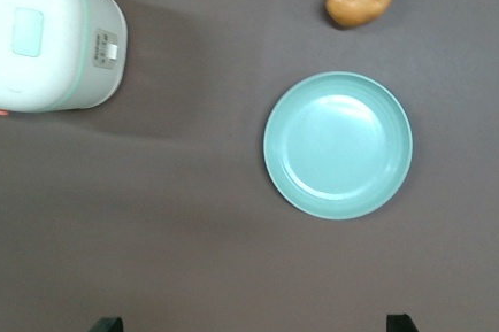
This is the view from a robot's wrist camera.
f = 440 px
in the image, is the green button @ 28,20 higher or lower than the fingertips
Higher.
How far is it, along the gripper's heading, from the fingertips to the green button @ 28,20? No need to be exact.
Approx. 0.29 m.
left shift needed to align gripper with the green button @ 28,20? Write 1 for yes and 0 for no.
1
